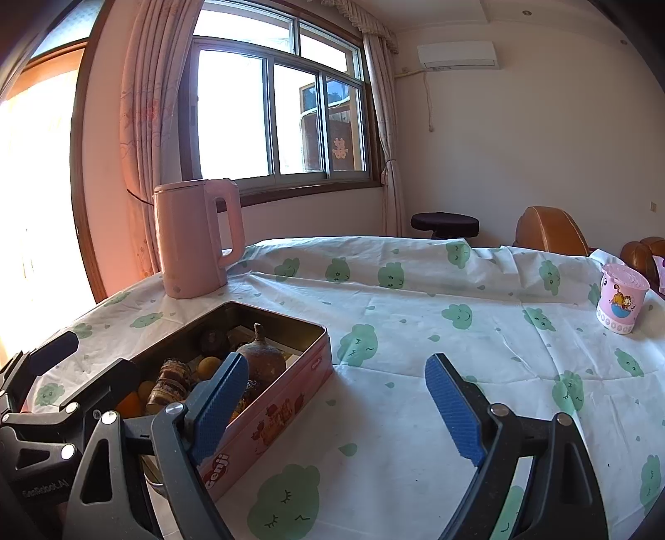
how far away is the spot at pixel (282, 114) from the camera in this shot about 1.39 m
So how much further back is the spot at pixel (406, 300) than the spot at pixel (195, 362), then? about 0.11 m
What is the Euclidean distance between the spot at pixel (195, 362) and the spot at pixel (507, 155)? about 2.55 m
Checking: how far is the spot at pixel (409, 185) from my camera right now? about 2.35 m
How far is the spot at pixel (507, 155) from me, looking through this camera? about 1.68 m
